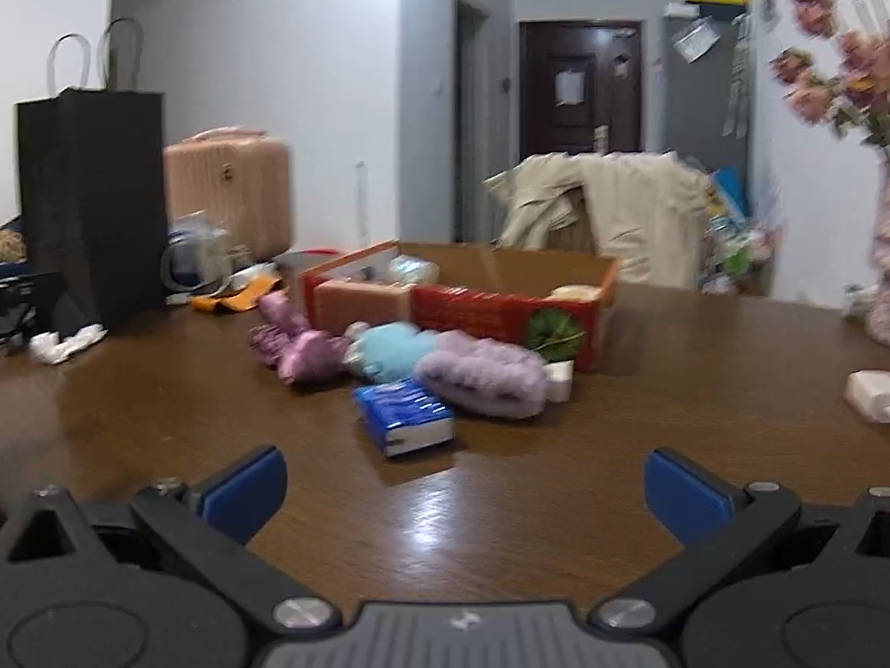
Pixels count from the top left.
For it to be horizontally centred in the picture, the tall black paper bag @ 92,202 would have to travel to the right.
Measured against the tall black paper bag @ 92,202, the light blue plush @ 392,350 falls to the right in the image.
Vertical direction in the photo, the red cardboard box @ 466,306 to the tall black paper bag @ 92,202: up.
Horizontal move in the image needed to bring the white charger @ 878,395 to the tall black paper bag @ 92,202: left.
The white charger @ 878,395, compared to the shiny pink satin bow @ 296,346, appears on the right side in the image.
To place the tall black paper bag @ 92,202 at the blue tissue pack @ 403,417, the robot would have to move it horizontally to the right in the image.
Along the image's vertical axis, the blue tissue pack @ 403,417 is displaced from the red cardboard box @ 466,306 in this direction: down.
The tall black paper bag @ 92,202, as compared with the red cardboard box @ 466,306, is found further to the left in the image.
